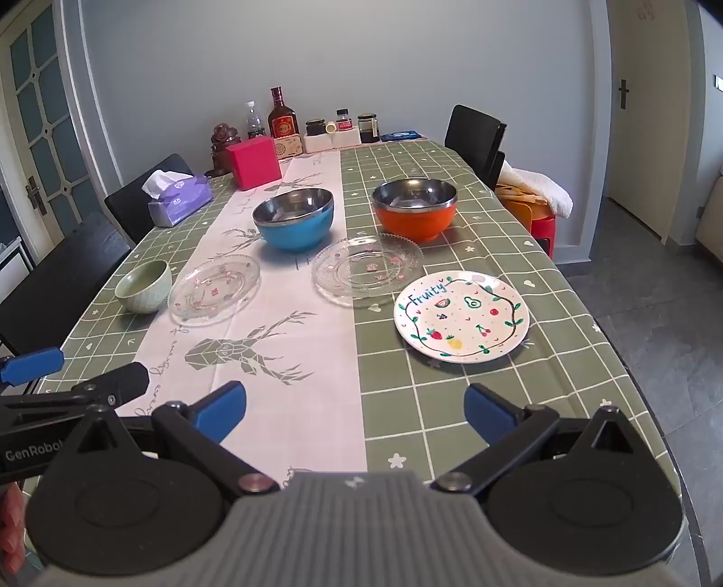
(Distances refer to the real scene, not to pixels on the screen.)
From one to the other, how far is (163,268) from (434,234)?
416 millimetres

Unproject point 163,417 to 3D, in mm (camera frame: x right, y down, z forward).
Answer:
(-52, 31, 77)

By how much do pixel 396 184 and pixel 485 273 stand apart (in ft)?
0.687

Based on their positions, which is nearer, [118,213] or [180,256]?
[180,256]

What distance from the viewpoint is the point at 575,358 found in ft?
0.928

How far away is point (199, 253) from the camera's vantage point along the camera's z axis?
57.9 cm

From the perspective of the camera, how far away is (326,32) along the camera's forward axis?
2.849ft

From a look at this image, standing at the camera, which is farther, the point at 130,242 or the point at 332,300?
the point at 130,242

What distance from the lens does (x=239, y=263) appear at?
1.654 feet

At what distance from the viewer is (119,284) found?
434 millimetres

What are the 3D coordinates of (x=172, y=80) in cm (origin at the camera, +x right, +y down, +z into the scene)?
(-67.9, -82.4, 90.7)

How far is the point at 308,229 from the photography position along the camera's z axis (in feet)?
1.553

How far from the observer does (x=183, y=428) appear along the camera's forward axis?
73 millimetres

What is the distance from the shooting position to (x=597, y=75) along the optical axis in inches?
34.56

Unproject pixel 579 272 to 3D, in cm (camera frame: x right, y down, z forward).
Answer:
(116.7, -16.6, 148.6)

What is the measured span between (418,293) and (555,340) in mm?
164

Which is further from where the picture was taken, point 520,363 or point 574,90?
point 574,90

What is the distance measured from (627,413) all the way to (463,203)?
0.458 meters

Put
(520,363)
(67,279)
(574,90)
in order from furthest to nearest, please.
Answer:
(574,90)
(67,279)
(520,363)

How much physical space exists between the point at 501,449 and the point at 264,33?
4.209ft

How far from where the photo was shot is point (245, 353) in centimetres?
35.8

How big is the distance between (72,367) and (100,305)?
15.9 centimetres

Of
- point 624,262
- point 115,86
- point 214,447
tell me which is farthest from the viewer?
point 624,262
